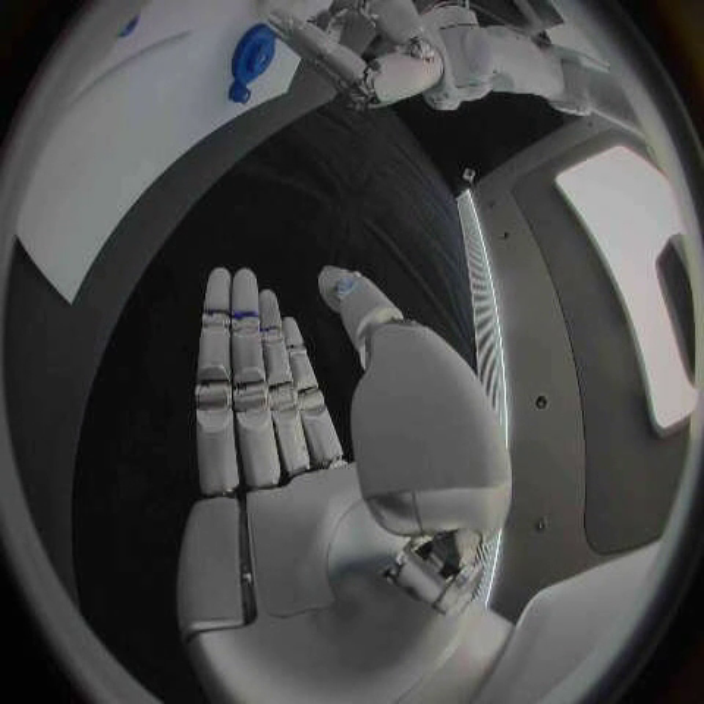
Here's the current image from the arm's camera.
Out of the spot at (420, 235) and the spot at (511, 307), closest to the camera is the spot at (420, 235).
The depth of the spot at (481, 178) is 2.12 m.
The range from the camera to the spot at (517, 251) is 1.52 m.
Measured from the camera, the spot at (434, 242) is 1.47 m away.
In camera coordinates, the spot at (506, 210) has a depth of 1.69 m.
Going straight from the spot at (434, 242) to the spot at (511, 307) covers 0.93 m.
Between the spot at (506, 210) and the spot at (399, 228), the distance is 1.87 m.
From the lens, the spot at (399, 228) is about 1.11 m away.
